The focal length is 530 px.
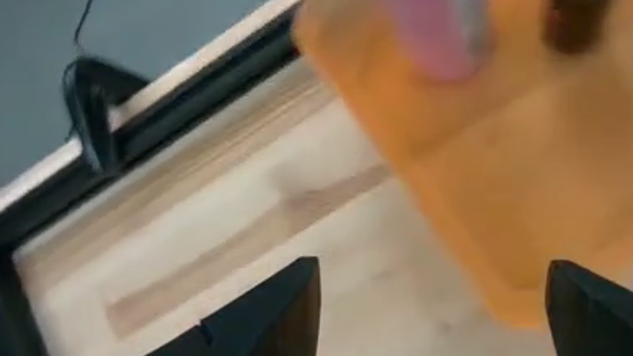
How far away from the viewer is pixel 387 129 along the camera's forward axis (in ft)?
0.997

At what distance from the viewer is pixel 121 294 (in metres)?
0.351

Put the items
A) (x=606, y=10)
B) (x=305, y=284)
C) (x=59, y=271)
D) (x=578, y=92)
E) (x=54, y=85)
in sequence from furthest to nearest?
(x=54, y=85), (x=59, y=271), (x=578, y=92), (x=606, y=10), (x=305, y=284)

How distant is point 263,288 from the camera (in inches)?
3.56

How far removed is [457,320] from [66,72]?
10.83 inches

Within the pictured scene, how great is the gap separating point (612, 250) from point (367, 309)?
13.4cm

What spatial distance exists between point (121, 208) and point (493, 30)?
0.257m

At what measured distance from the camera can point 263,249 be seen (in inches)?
12.64

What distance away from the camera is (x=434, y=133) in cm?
29.4

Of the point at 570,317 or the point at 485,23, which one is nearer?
the point at 570,317

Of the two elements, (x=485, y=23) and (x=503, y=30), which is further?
(x=503, y=30)

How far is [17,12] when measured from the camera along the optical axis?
1622 millimetres

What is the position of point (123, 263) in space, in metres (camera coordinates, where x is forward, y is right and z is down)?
(0.354, -0.122, 0.055)

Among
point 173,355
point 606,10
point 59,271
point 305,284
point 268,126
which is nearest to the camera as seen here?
point 173,355

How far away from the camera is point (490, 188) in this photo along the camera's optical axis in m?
0.278

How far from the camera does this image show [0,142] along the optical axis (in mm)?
1570

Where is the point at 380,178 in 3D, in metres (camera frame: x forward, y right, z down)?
(0.302, 0.038, 0.001)

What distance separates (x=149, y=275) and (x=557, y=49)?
0.911 feet

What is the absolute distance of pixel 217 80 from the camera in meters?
0.328

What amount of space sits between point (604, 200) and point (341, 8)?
17.2 centimetres

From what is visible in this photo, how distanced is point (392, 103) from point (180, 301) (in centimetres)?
17.7

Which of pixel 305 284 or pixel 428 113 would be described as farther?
pixel 428 113

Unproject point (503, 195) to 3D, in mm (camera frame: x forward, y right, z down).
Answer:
(275, 101, 9)
